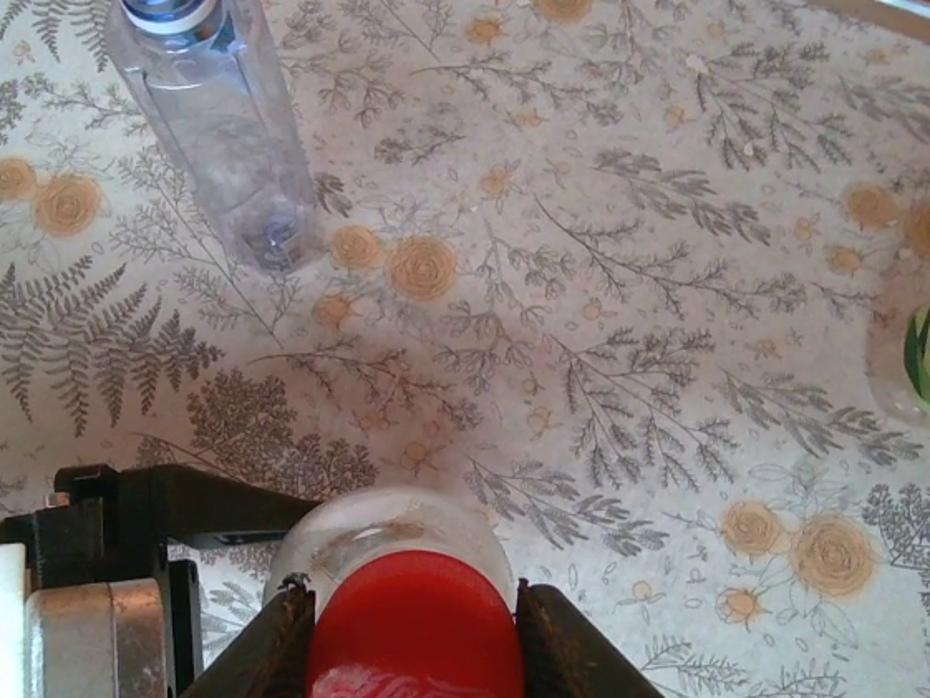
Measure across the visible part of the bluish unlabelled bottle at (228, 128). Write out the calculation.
True size ~ 5.4 cm
Edges: (165, 148), (292, 108)
Apparent size = sqrt((292 - 165)**2 + (148 - 108)**2) = 133 px
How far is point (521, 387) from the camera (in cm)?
34.7
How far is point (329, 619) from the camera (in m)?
0.088
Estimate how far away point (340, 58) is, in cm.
39.8
